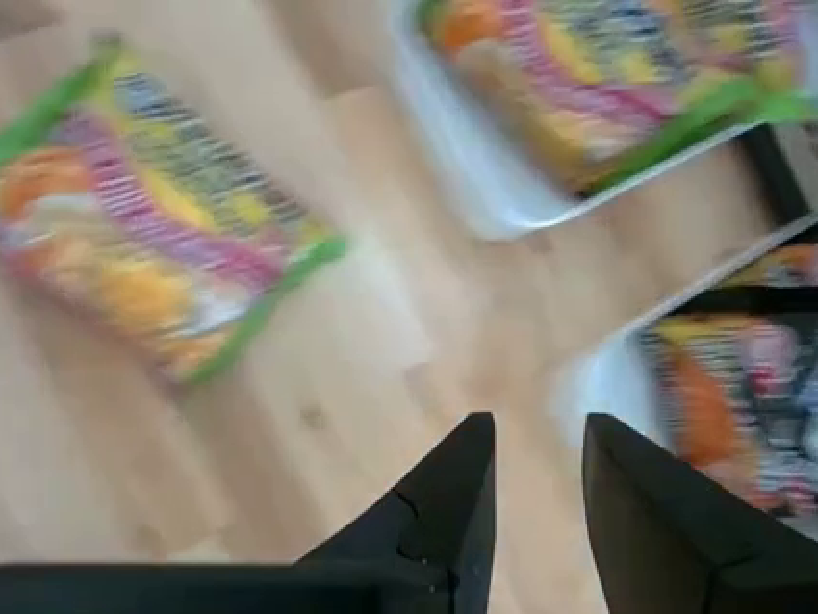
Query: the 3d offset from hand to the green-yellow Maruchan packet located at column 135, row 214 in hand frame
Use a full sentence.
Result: The displacement from the fingertips to the green-yellow Maruchan packet located at column 135, row 214 in the end-effector frame is 16.5 cm left, 0.9 cm up and 17.9 cm forward.
